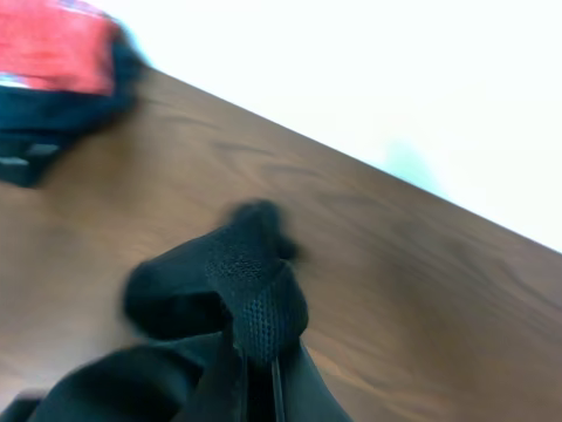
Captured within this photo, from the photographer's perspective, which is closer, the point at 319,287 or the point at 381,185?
the point at 319,287

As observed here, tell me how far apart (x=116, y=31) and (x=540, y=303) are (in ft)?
2.653

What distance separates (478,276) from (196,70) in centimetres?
58.8

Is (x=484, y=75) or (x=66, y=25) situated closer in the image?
(x=484, y=75)

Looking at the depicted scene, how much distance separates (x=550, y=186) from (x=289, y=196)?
14.65 inches

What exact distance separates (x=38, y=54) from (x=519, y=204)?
30.06 inches

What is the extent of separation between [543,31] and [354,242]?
1.139 feet

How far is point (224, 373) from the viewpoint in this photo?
0.069 meters

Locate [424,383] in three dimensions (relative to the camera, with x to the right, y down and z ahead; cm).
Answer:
(19.2, 23.2, 52.2)

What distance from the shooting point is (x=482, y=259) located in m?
0.625

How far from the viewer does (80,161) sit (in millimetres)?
610

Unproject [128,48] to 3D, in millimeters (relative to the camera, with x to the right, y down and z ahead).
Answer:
(-280, -297, 676)

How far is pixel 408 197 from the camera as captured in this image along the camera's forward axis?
0.662m

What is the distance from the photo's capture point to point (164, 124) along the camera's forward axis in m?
0.667

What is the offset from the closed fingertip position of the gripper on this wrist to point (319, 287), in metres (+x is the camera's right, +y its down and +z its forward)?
(0.061, 0.079, 0.470)

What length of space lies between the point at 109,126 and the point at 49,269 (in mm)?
268

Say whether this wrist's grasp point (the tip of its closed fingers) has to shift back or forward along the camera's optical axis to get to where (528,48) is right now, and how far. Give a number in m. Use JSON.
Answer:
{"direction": "forward", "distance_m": 0.328}

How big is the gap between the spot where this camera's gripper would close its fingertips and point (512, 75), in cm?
48.9

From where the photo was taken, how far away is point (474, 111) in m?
0.510

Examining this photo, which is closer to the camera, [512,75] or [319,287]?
[512,75]

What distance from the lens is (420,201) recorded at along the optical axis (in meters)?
0.662

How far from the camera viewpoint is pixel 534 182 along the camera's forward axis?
1.827 ft

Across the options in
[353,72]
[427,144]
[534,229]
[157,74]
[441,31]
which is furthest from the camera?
[157,74]

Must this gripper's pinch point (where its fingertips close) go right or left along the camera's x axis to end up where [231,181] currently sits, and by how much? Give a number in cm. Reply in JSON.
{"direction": "left", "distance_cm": 7.8}

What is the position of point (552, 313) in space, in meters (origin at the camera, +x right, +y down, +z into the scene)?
(0.409, 0.155, 0.597)

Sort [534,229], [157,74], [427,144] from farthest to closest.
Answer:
[157,74] → [534,229] → [427,144]

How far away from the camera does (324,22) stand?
0.500m
